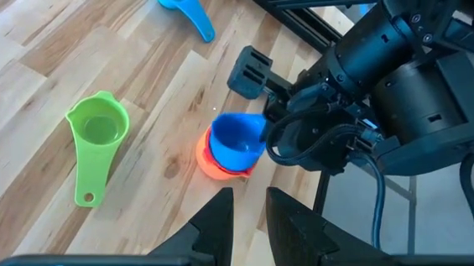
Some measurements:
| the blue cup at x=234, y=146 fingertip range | 0.226 m |
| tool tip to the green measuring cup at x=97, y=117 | 0.310 m |
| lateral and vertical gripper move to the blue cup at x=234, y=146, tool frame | 0.003 m to the left, 0.050 m down |
